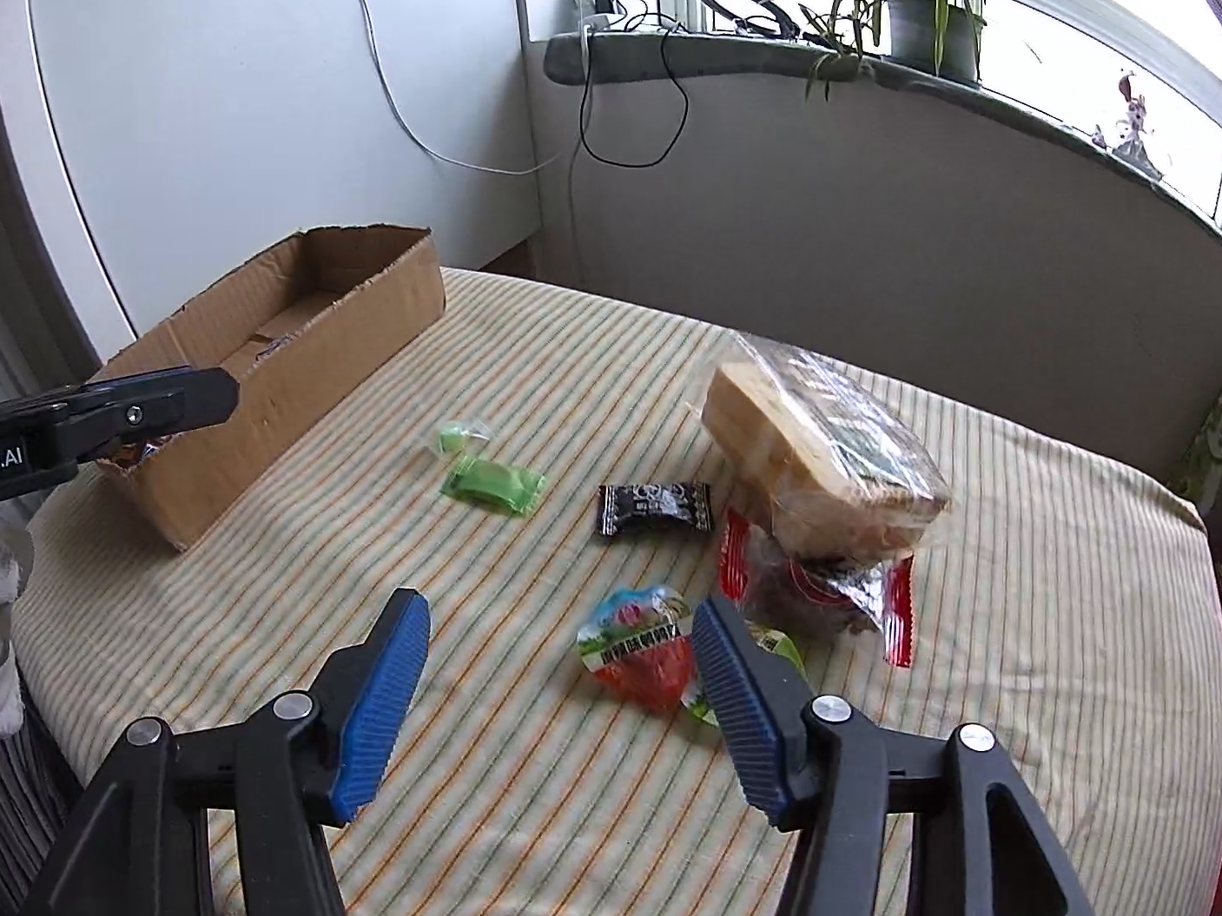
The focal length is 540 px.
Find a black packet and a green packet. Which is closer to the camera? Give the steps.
Black packet: at (654, 507), depth ≈ 22.7 cm
Green packet: at (493, 481), depth ≈ 25.6 cm
Depths: 22.7 < 25.6
Answer: black packet
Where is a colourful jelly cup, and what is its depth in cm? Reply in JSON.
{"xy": [636, 651], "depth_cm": 17.6}
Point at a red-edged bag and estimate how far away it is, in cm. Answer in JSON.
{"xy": [814, 587], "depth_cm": 17.3}
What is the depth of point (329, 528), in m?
0.243
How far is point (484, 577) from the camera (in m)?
0.221
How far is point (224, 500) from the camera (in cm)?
25.3
